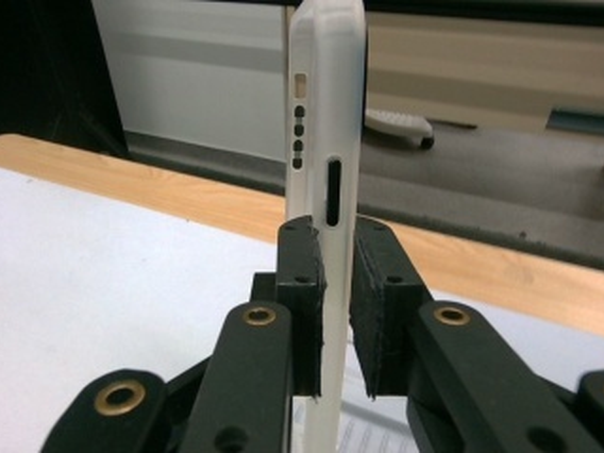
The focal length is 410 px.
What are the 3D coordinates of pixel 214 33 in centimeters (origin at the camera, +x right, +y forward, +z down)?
(-29.1, 135.0, -64.2)

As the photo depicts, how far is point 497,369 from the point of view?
58 mm

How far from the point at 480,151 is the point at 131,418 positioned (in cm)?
193.6

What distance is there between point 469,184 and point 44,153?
4.737 feet

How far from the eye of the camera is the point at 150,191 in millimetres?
463

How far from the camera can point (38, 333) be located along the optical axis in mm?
284

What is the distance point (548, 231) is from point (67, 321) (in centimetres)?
146.1

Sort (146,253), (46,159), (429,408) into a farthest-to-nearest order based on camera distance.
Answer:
(46,159), (146,253), (429,408)

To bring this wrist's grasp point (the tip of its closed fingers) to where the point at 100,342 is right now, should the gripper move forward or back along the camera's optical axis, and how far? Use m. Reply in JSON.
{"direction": "forward", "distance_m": 0.165}

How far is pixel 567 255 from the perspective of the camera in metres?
1.278

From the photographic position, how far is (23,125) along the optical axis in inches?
52.16

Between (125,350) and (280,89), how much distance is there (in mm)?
1245

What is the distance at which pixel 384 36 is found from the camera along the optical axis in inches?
46.85

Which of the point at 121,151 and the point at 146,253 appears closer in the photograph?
the point at 146,253

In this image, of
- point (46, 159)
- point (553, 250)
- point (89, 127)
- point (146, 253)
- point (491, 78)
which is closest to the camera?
point (146, 253)

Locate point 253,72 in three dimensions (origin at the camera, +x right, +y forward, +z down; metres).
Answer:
(-0.163, 1.386, -0.522)

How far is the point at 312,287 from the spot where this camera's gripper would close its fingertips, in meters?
0.037

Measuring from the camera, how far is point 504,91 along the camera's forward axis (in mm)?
1156

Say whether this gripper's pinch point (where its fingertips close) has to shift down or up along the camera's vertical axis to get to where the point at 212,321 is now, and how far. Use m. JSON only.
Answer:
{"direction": "down", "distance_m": 0.062}

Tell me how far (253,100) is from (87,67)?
561 mm

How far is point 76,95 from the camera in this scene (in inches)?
54.32

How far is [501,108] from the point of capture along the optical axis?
3.902ft

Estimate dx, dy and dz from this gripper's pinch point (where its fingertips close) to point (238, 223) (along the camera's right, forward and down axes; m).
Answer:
(-0.072, 0.303, -0.009)

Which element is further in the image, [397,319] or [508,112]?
[508,112]

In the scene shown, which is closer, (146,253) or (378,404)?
(378,404)

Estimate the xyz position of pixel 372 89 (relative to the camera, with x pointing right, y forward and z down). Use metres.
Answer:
(0.225, 1.304, -0.435)

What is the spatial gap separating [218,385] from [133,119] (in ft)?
6.136
